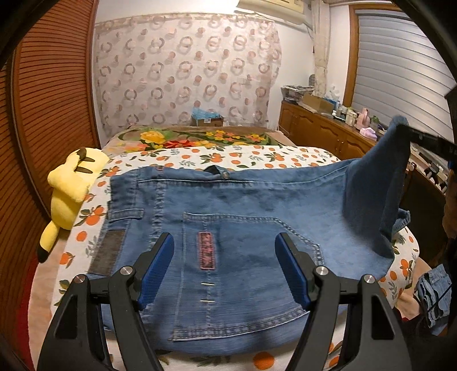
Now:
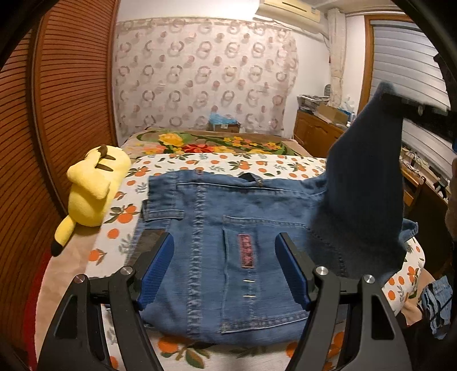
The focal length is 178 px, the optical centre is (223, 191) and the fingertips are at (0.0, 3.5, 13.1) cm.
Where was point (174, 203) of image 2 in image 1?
[135, 202]
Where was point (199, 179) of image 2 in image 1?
[159, 175]
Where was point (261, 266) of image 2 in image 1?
[223, 268]
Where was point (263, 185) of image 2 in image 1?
[229, 178]
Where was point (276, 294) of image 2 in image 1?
[238, 299]
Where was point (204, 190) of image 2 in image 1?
[164, 186]
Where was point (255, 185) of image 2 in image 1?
[220, 178]
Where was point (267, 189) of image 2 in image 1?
[233, 181]
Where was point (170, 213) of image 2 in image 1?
[130, 213]
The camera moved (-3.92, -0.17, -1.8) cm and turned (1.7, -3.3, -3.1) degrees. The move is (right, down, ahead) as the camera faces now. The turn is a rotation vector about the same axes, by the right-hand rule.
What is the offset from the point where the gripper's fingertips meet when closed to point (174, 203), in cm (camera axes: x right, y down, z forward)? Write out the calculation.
Same point in image 1: (135, 202)
Lens distortion: too large to triangulate
Estimated depth ≈ 24.5 cm
Right of the camera ≈ -6.9 cm
Down from the camera ≈ 1.6 cm
From the fingertips = (right, down, depth) − fingertips = (-6.9, 1.6, 24.5) − (0.0, 3.5, 13.1) = (-6.9, -1.9, 11.4) cm
Between the fingers? no
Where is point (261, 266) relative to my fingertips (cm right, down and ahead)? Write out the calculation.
Same point in image 1: (223, 268)
Lens distortion: too large to triangulate
Estimated depth ≈ 18.7 cm
Right of the camera ≈ 4.4 cm
Down from the camera ≈ 8.6 cm
From the fingertips = (right, down, depth) − fingertips = (4.4, 8.6, 18.7) − (0.0, 3.5, 13.1) = (4.4, 5.1, 5.6) cm
Between the fingers? no
